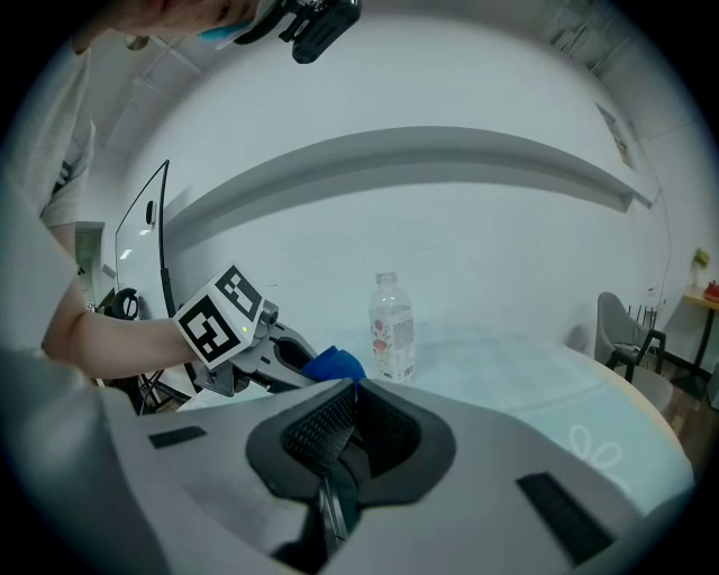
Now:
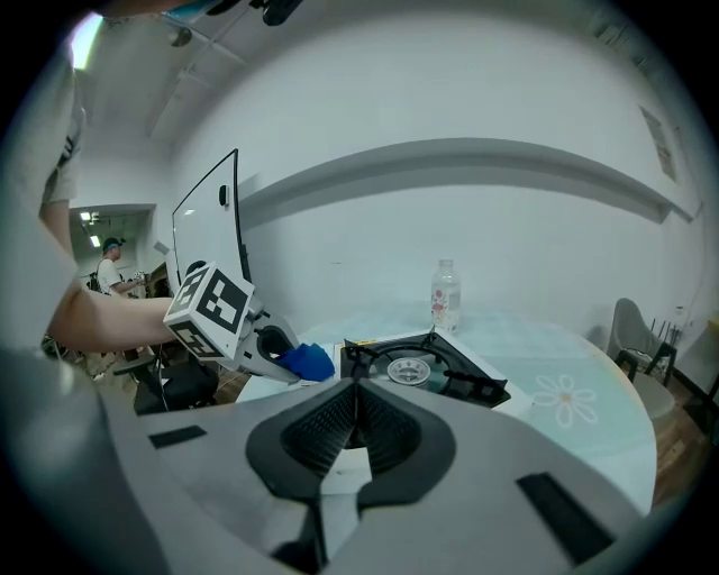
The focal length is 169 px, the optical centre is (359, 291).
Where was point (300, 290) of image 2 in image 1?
hidden
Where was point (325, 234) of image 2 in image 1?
[258, 252]
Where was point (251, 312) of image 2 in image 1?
moved
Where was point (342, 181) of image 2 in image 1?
[276, 189]
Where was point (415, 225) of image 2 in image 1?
[359, 234]
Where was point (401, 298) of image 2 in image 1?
[350, 323]
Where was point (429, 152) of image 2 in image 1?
[372, 149]
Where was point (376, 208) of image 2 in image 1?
[314, 217]
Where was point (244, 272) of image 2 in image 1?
[166, 299]
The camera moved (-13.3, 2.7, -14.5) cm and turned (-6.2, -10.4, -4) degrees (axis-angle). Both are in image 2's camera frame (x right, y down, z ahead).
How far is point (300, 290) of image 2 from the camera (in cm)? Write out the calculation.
Same point in image 1: hidden, so can't triangulate
Estimated depth ≈ 106.7 cm
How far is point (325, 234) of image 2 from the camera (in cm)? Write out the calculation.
Same point in image 1: (258, 252)
Lens distortion: too large to triangulate
Estimated depth ≈ 92.9 cm
